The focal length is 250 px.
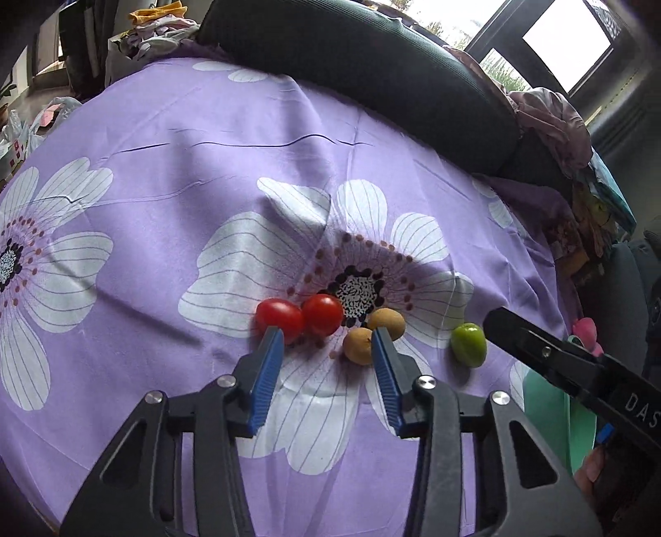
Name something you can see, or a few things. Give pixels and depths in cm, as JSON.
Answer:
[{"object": "dark cushion", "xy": [372, 74], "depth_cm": 36.2}, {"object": "green fruit", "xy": [469, 343], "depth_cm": 19.1}, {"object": "purple flowered cloth", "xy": [206, 185], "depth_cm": 16.7}]

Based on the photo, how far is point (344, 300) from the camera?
0.601ft

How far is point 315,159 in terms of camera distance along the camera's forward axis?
0.228 m

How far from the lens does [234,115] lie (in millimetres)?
239

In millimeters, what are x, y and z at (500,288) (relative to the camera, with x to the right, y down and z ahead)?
(225, 24, 285)

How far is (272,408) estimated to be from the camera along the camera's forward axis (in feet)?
0.433

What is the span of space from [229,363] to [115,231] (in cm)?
12.6

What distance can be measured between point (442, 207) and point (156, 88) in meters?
0.433

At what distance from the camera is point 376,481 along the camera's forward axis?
12.6 cm

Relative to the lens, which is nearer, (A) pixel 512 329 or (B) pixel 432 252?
(A) pixel 512 329

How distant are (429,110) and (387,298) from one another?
16.47 inches

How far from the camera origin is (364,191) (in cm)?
23.3

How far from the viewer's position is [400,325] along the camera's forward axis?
0.176 meters

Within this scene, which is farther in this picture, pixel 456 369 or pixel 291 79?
pixel 291 79

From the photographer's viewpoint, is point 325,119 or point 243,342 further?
point 325,119

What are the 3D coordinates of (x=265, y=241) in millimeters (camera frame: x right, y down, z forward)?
(-44, -19, 164)

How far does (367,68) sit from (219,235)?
0.429 meters

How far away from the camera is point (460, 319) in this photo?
0.715 feet
